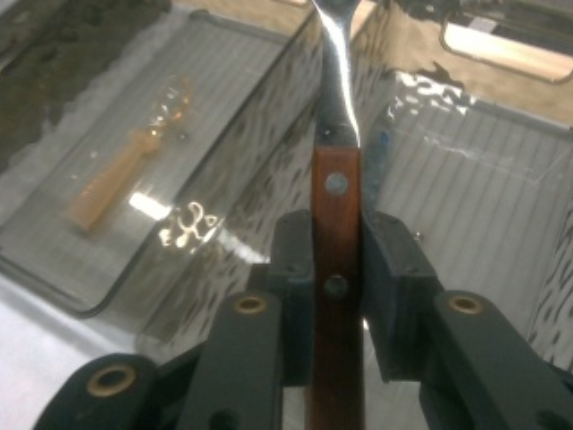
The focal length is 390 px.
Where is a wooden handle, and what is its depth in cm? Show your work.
Position in the image: (90, 205)
Endpoints: (75, 223), (151, 131)
Size in the image = √((151 − 75)² + (223 − 131)²) = 119 px
Actual size ≈ 8.3 cm
Depth = focal length × actual size / size in the image = 390 × 8.3 / 119 = 27.2 cm
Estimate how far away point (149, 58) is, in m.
0.323
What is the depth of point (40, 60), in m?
0.244
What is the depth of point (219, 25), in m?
0.337
